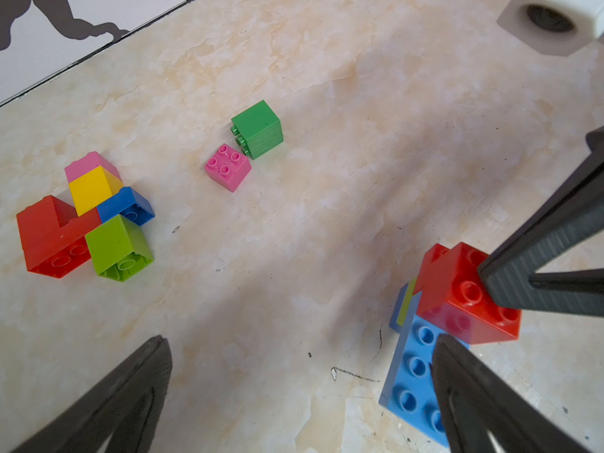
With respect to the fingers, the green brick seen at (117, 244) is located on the left.
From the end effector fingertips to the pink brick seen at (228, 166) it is 19.5 centimeters.
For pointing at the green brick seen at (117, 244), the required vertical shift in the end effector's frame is down.
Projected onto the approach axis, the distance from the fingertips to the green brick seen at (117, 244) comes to 12.1 centimeters.
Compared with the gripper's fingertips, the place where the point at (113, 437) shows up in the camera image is lower.
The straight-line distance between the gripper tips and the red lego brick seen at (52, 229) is 25.1 centimeters.
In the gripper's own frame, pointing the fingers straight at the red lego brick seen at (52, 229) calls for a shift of 20.8 centimeters left and 4.0 centimeters down.
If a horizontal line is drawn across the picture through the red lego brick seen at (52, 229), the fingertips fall below it.
